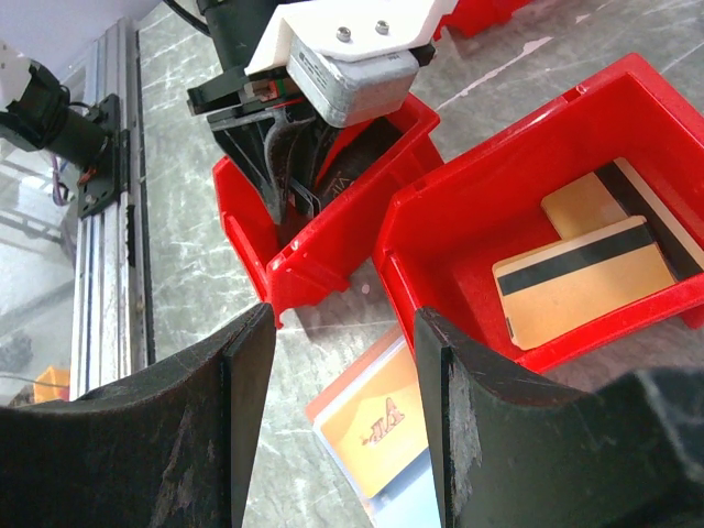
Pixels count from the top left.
The sideways correction needed to align the end effector with the red bin near (x=470, y=215) is 2.8 in to the right.
To be level with the red bin near (x=470, y=215), the gripper must still advance 4.4 in.
